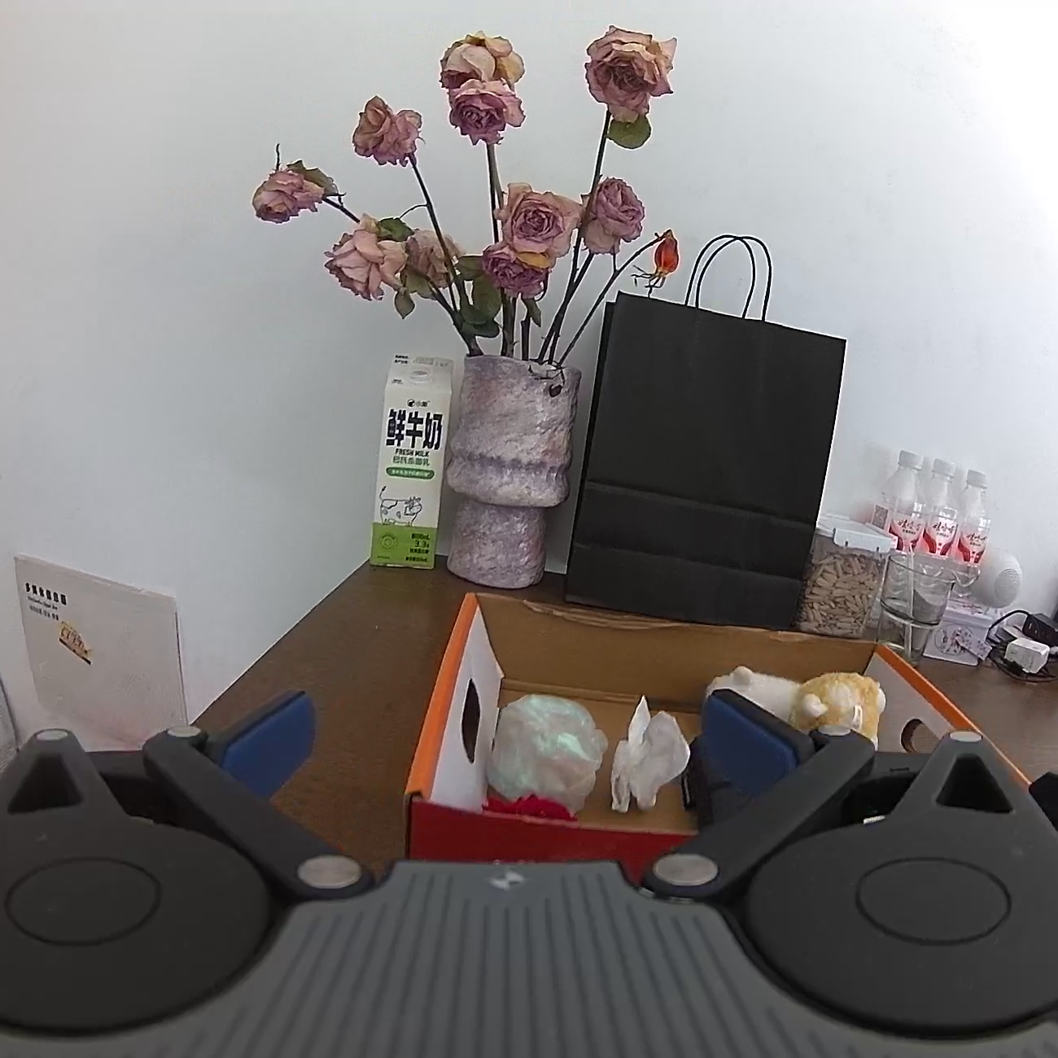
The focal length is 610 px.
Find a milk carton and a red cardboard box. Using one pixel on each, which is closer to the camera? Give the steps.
Milk carton: at (417, 398), depth ≈ 63.0 cm
Red cardboard box: at (507, 648), depth ≈ 43.5 cm
Depths: 43.5 < 63.0
Closer: red cardboard box
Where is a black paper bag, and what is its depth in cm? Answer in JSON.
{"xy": [710, 427], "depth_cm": 59.1}
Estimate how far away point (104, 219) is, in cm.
70.1
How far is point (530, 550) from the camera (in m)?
0.661
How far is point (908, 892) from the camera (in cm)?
4.7
